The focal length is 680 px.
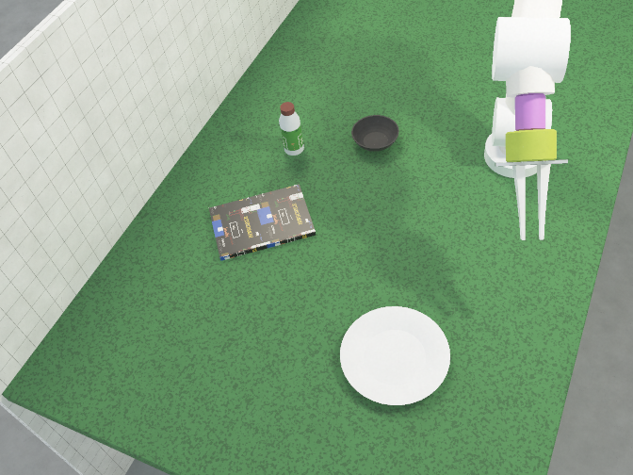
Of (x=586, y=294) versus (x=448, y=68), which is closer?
(x=586, y=294)

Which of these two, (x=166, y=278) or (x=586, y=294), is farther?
(x=166, y=278)

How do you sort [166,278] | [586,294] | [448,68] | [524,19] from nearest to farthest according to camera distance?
[524,19], [586,294], [166,278], [448,68]

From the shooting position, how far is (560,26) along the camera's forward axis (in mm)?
1027

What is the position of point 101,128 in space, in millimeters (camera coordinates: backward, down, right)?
(-1279, -205, -405)

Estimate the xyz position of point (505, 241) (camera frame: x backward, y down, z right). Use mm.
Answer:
(-1329, 9, 372)

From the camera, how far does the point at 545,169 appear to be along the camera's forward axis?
1.076m

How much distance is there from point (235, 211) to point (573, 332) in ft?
2.308

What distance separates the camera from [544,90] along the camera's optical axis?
104.6 cm

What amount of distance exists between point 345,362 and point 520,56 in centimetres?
58.3

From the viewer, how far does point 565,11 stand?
5.739 ft

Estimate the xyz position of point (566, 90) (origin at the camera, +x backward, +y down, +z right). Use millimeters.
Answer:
(-1571, -341, 583)

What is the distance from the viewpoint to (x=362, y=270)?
1.320 meters

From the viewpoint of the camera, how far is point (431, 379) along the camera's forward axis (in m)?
1.156

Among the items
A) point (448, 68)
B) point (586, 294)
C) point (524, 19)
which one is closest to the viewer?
point (524, 19)

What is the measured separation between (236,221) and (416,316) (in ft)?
1.415

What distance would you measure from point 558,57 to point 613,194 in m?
0.462

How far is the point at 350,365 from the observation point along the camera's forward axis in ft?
3.891

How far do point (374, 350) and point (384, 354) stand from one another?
0.81 inches

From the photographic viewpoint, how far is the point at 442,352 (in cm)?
118.2

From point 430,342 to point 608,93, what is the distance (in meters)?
0.783

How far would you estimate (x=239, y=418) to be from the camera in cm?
116.0
